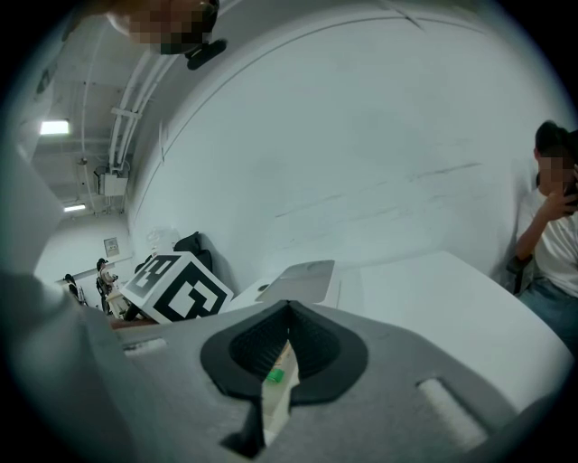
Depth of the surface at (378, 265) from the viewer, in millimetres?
494 mm
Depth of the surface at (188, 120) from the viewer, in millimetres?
880 mm
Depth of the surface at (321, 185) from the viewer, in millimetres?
562 mm
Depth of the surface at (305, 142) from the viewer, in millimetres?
553 mm
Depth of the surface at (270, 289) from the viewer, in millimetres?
399 mm
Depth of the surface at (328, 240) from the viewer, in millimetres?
585 mm
